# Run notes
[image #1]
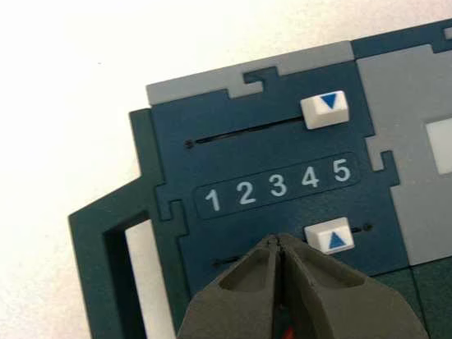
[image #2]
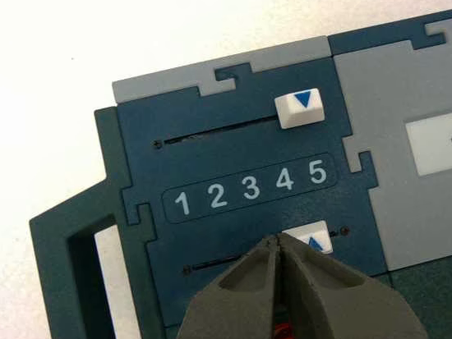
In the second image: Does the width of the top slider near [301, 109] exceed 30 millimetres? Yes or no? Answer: No.
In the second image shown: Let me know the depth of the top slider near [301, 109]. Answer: The camera is 144 millimetres from the top slider near [301, 109].
